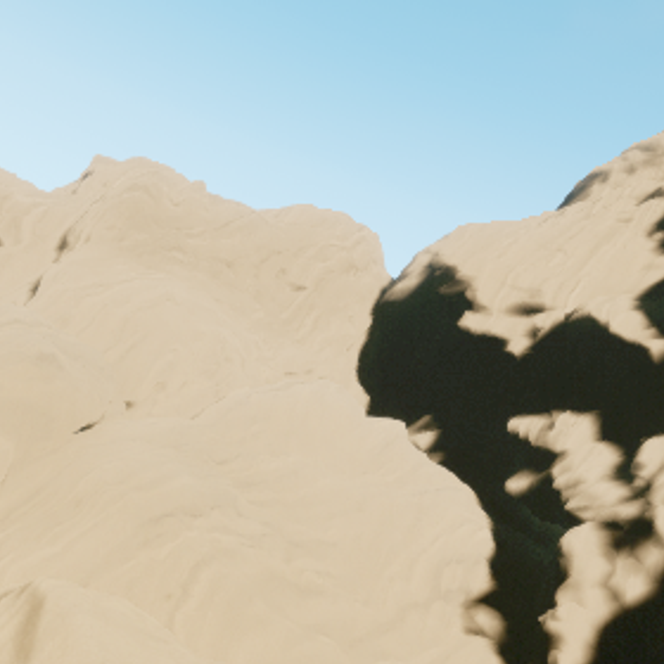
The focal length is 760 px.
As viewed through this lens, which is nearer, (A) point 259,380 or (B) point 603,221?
(A) point 259,380

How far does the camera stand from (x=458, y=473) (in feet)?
138

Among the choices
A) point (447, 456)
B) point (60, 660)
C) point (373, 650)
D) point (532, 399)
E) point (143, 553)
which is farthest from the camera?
point (447, 456)

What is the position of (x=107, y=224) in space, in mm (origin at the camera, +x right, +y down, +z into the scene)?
(-13427, -6601, 44642)

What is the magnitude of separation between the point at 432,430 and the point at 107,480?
22805 mm

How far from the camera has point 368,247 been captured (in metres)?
56.1

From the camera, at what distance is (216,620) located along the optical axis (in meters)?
26.0

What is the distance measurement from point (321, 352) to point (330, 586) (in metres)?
20.5

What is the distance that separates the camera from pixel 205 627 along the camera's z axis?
84.6ft

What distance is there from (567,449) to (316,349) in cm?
1857

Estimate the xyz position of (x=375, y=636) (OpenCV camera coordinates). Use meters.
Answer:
(1.63, 11.33, 31.23)

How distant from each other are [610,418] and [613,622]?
9.89 meters

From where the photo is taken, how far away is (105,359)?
37.4 meters

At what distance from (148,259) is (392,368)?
1742 cm

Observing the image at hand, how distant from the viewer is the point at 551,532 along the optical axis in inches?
1534

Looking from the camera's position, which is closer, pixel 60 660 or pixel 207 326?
pixel 60 660

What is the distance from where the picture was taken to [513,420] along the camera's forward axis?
129 feet

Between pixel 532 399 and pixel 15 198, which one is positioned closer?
pixel 532 399

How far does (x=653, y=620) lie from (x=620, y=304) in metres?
15.3

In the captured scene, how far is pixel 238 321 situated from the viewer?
151 ft

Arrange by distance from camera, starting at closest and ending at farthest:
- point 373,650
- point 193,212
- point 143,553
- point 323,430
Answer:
point 143,553 → point 373,650 → point 323,430 → point 193,212

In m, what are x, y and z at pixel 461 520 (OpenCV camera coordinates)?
(5.64, 7.99, 35.22)

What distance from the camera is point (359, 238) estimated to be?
183 ft
